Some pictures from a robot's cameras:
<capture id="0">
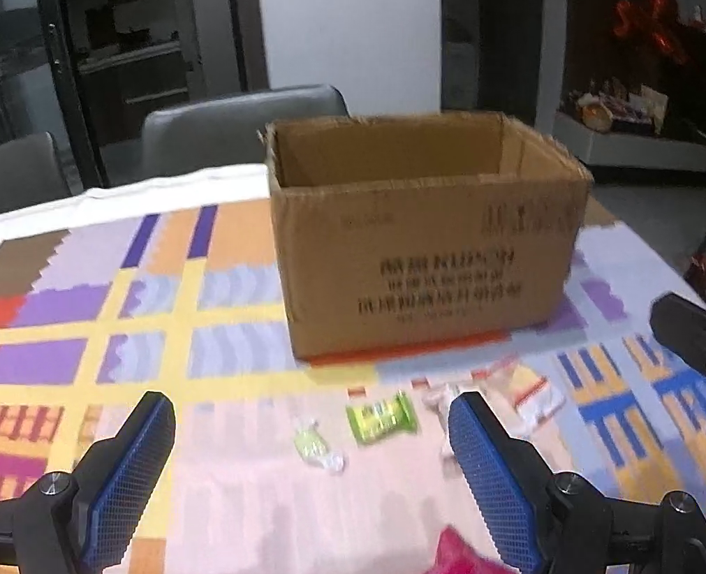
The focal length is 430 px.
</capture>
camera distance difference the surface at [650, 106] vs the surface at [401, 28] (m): 0.77
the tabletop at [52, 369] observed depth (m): 0.33
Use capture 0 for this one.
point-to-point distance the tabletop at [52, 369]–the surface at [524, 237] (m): 0.43
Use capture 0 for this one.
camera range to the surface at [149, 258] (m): 0.48
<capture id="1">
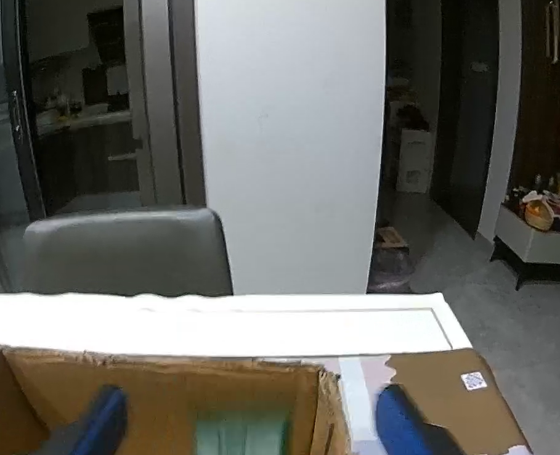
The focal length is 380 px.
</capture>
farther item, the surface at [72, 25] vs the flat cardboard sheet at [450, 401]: surface at [72, 25]
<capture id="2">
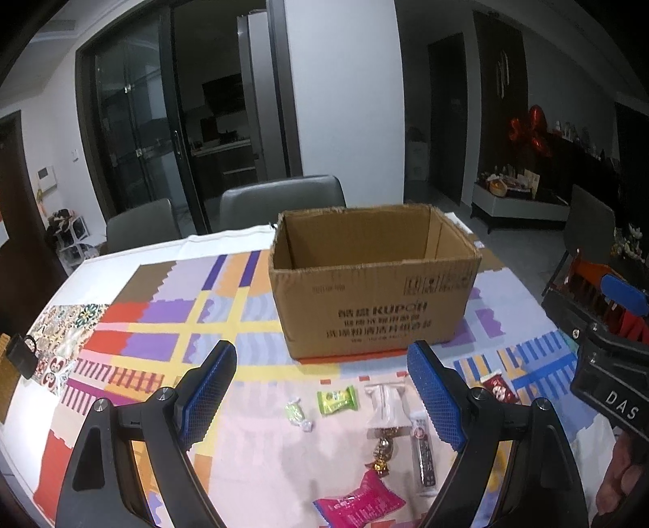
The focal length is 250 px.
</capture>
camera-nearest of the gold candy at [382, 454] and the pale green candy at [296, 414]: gold candy
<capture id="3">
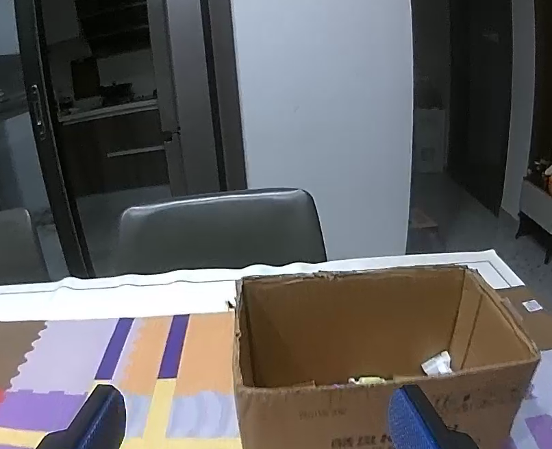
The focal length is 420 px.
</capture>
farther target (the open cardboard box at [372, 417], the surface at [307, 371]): surface at [307, 371]
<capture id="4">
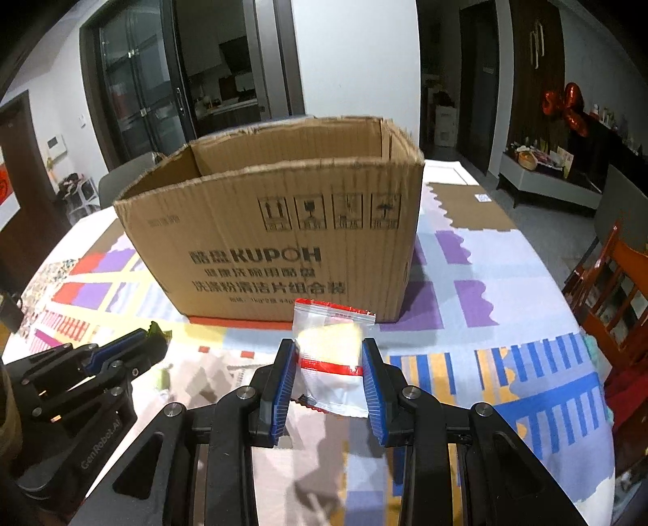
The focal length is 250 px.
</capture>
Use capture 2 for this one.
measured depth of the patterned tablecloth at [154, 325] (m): 0.40
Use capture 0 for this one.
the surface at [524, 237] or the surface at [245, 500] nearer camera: surface at [245, 500]
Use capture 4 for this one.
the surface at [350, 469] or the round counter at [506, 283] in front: surface at [350, 469]
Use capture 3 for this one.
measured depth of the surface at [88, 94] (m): 3.45
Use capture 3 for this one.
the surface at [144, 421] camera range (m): 0.41
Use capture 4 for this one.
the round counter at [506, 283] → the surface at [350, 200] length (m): 0.23
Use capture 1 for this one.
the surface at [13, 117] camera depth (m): 1.20
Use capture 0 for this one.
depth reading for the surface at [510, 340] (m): 0.36
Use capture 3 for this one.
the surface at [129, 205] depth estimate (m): 3.14
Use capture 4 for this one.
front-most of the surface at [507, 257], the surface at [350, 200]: surface at [350, 200]
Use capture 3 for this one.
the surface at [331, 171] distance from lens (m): 1.47
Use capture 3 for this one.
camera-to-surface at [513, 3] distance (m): 2.10
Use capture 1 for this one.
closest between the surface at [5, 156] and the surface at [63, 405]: surface at [63, 405]
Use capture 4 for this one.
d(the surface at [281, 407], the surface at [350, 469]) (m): 0.12
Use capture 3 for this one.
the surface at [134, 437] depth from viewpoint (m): 0.39
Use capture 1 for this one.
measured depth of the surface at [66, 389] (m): 0.22
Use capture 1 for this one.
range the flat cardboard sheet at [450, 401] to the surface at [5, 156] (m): 1.73
